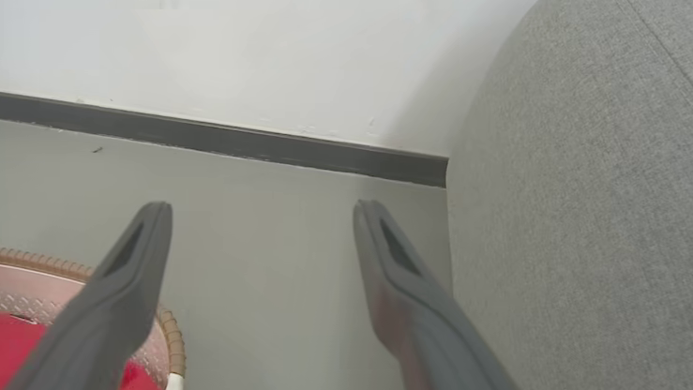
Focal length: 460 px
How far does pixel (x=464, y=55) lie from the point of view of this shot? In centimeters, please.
46.8

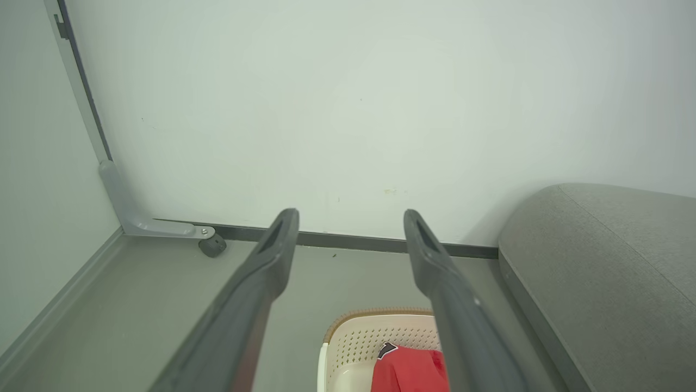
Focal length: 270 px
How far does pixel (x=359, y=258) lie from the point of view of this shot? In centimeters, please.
75.4

